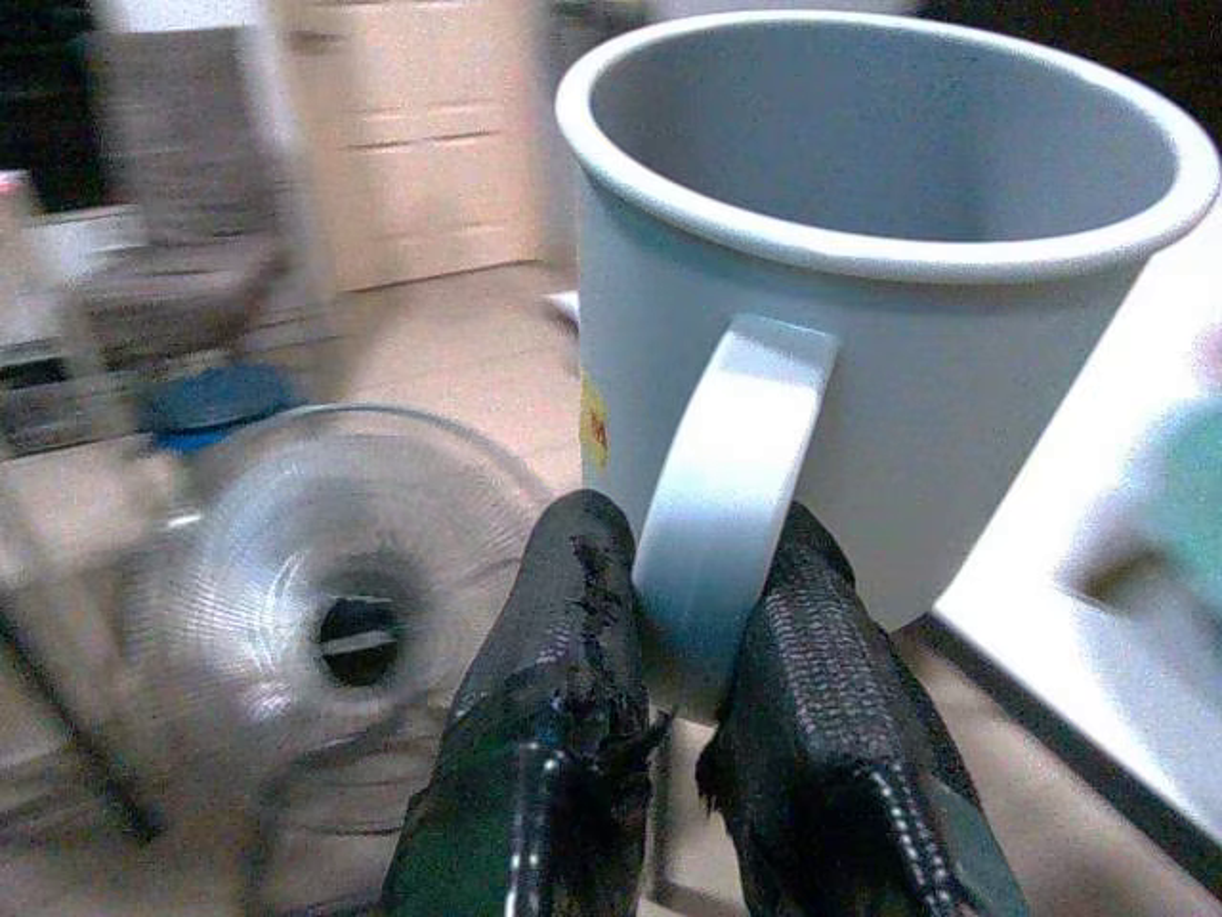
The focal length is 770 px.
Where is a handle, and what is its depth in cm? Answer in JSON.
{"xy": [711, 533], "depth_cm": 6.8}
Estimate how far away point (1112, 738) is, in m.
0.234
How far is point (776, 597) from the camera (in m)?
0.068
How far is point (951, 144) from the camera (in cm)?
13.1
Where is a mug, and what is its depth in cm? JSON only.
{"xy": [974, 190], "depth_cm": 13.1}
